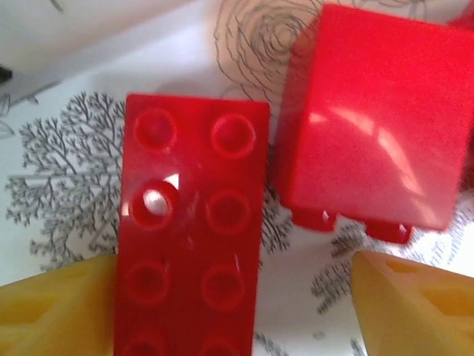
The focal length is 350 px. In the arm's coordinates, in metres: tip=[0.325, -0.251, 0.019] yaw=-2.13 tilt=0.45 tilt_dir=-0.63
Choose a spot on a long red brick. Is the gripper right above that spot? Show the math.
Long red brick: at (192, 222)
Where the gripper would land: (238, 268)
Offset right in the picture ≈ -0.010 m
Offset up in the picture ≈ 0.017 m
Picture right, in the arm's axes = (cos(yaw), sin(yaw)) = (cos(-2.13), sin(-2.13)) = (-0.531, -0.848)
Picture up, in the arm's axes = (-sin(yaw), cos(yaw)) = (0.848, -0.531)
Move = offset right × picture right + offset up × picture up = -0.010 × (-0.531, -0.848) + 0.017 × (0.848, -0.531) = (0.020, -0.001) m
Target = tip + move = (0.325, -0.251) + (0.020, -0.001) = (0.345, -0.252) m
Length of the move = √(0.020² + (-0.001)²) = 0.02002 m
Lined up (within 0.02 m)? 0.02002 ≥ 0.02, so no
